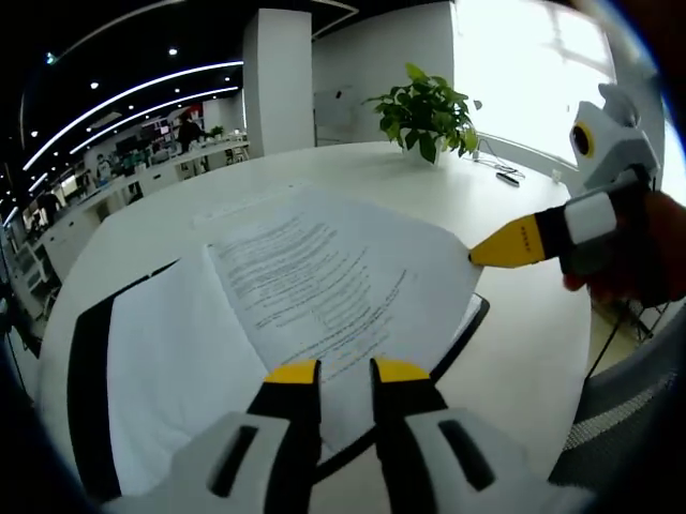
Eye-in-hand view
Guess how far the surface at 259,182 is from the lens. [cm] Approx. 55.5 cm.
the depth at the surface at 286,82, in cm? Approx. 208.5 cm.
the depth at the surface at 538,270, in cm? Approx. 23.9 cm.
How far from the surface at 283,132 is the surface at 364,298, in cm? Approx. 285.8 cm.
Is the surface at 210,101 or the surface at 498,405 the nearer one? The surface at 498,405.
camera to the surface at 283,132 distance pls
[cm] Approx. 243.6 cm.
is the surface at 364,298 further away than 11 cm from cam Yep.
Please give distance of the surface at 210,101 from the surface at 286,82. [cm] Approx. 446.6 cm.
